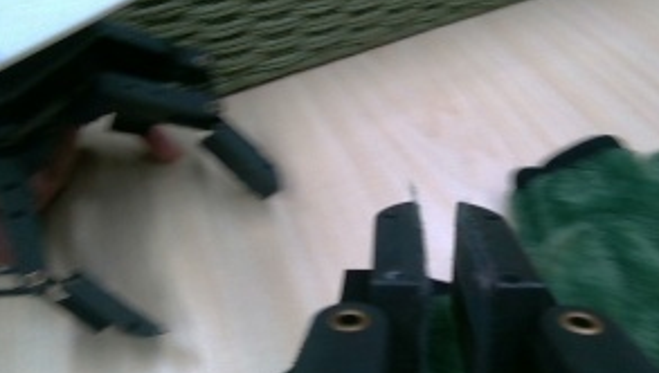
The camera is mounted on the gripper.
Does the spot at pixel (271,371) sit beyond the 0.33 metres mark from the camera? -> nope
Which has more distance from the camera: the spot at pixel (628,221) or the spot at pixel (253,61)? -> spot at pixel (253,61)
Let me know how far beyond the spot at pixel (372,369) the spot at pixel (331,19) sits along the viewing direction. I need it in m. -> 0.237
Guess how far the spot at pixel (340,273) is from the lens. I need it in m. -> 0.219
